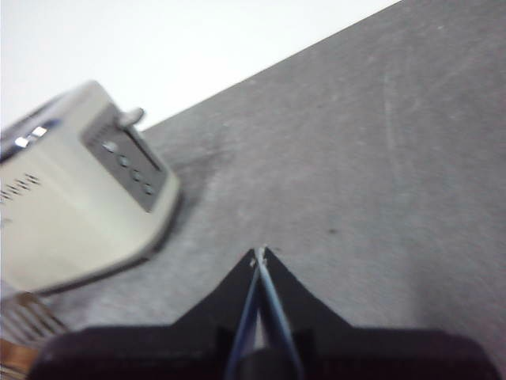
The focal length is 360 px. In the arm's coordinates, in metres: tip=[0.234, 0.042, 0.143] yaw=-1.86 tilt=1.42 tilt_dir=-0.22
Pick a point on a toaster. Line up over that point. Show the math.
Toaster: pixel (90, 194)
Where the gripper would land: below the picture
Gap right in the picture ≈ -0.196 m
Gap up in the picture ≈ 0.216 m
Picture right, in the arm's axes = (cos(yaw), sin(yaw)) = (cos(-1.86), sin(-1.86)) = (-0.285, -0.958)
Picture up, in the arm's axes = (-sin(yaw), cos(yaw)) = (0.958, -0.285)
Move = gap right × picture right + gap up × picture up = -0.196 × (-0.285, -0.958) + 0.216 × (0.958, -0.285) = (0.263, 0.126) m
New position = tip + move = (0.234, 0.042) + (0.263, 0.126) = (0.497, 0.168) m
Length of the move = √(0.263² + 0.126²) = 0.292 m
Lined up before moving (within 0.02 m)? 0.292 ≥ 0.02, so no
